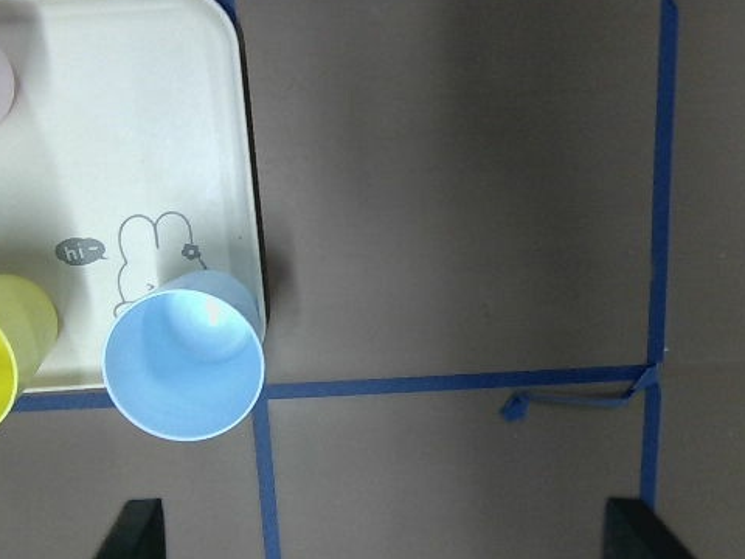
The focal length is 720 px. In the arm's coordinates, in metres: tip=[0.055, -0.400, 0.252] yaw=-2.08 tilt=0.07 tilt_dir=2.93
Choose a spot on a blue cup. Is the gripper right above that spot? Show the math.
Blue cup: at (183, 361)
Going straight down, the gripper lands at: (349, 272)
Error right in the image ~ -0.096 m
Error up in the image ~ -0.047 m
Image right, in the arm's axes = (cos(yaw), sin(yaw)) = (cos(-2.08), sin(-2.08)) = (-0.487, -0.873)
Image up, in the arm's axes = (-sin(yaw), cos(yaw)) = (0.873, -0.487)
Move = error right * image right + error up * image up = -0.096 * (-0.487, -0.873) + (-0.047) * (0.873, -0.487) = (0.006, 0.107) m
Goal = tip + move = (0.055, -0.400) + (0.006, 0.107) = (0.061, -0.293) m
Length of the move = sqrt(0.006**2 + 0.107**2) = 0.107 m
Lined up (within 0.02 m)? 0.107 >= 0.02, so no
